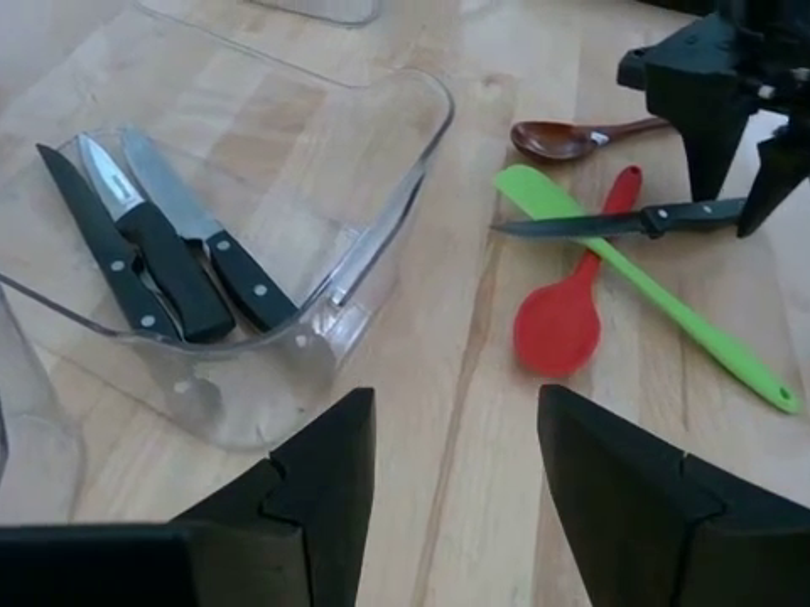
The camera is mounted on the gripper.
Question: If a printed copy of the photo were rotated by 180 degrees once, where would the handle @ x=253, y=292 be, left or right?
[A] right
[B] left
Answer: A

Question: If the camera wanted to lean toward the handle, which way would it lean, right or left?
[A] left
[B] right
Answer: A

